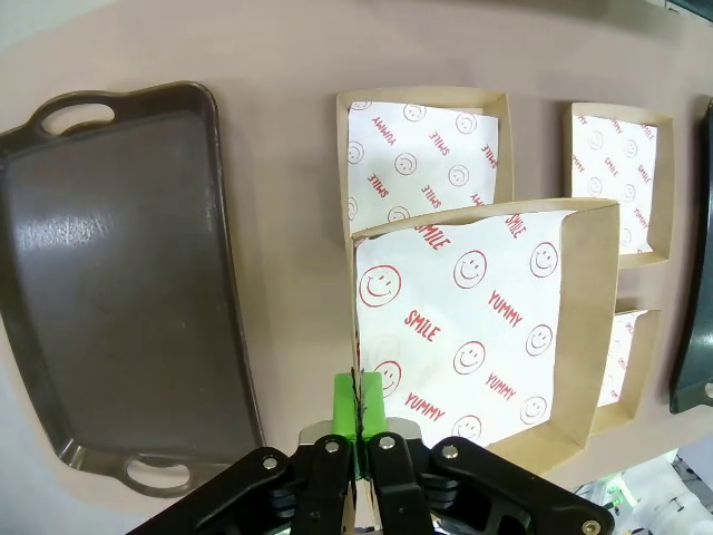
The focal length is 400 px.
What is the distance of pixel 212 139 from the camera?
297mm

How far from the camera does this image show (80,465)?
0.37 m

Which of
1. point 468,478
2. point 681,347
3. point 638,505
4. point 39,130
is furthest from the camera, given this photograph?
point 638,505

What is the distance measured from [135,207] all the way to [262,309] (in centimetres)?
14.4

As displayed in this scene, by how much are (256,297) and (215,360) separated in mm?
76

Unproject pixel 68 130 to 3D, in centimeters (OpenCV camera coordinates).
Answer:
(-26.3, -13.0, 28.7)

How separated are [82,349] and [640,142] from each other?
0.59 meters

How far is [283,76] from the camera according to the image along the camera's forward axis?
292 mm

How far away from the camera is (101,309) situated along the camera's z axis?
0.34 m

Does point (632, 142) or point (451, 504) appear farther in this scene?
point (632, 142)

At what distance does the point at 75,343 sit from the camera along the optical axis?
0.34 metres

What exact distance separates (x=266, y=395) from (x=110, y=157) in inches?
10.33

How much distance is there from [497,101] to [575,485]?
48.1 cm

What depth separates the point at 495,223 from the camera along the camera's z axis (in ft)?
0.53

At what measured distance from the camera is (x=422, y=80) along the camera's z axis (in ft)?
0.97

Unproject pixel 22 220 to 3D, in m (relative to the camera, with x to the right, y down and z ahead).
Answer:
(-0.338, -0.053, 0.306)

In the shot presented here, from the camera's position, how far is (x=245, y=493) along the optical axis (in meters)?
0.08

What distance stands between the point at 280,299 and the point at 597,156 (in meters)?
0.31

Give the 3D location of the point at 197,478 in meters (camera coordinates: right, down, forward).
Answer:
(-0.174, 0.226, 0.379)

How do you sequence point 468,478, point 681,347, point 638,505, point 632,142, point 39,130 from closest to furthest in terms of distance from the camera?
point 468,478 → point 39,130 → point 632,142 → point 681,347 → point 638,505

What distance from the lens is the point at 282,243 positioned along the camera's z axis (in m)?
0.33

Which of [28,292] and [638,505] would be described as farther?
[638,505]
